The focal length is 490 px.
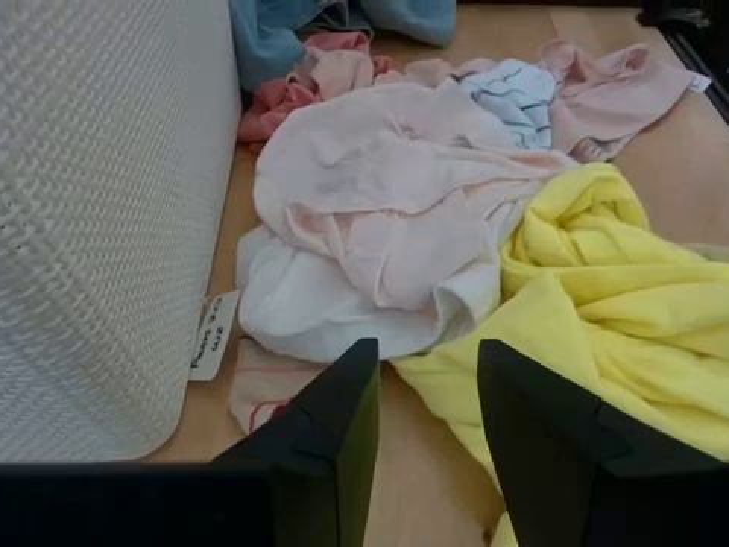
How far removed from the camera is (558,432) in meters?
0.067

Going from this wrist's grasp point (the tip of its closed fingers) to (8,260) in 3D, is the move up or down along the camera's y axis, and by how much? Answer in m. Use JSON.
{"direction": "up", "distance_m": 0.024}

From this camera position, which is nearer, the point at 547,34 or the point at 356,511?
the point at 356,511

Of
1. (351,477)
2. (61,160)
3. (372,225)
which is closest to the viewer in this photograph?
(351,477)

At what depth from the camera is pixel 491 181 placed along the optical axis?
312 mm

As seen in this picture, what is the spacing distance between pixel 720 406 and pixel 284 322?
0.190 m

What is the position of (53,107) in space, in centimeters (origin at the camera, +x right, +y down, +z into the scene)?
(-8.6, -4.6, 13.9)

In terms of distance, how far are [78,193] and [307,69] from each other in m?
0.305

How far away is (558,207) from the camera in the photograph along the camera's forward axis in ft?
0.784

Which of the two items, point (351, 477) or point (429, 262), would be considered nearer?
point (351, 477)

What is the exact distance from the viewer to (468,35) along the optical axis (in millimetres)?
547

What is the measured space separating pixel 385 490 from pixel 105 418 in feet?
0.407

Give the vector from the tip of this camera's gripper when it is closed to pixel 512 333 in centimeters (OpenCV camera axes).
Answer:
(4.7, 0.5, 9.3)

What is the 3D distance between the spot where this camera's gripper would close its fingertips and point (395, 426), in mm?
150

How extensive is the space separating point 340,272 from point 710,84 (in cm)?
43.9

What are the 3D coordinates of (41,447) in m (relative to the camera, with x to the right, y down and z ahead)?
(-0.138, 0.075, 0.214)

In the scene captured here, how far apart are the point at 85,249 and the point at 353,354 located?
0.354ft

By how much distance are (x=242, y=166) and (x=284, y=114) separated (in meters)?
0.054

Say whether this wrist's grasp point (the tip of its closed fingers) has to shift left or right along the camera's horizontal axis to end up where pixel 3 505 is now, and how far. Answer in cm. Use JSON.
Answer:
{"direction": "left", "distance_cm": 4.2}

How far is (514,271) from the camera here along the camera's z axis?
0.763ft

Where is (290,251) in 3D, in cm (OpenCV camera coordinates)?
(-4.2, -1.3, 28.5)

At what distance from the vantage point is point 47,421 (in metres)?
0.193

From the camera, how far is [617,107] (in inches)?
16.73

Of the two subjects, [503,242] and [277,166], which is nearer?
[503,242]

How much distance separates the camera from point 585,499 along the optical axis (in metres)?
0.061

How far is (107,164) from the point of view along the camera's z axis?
0.562 ft

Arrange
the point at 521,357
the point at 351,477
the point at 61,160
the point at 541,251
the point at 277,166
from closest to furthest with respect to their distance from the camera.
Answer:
the point at 351,477, the point at 521,357, the point at 61,160, the point at 541,251, the point at 277,166
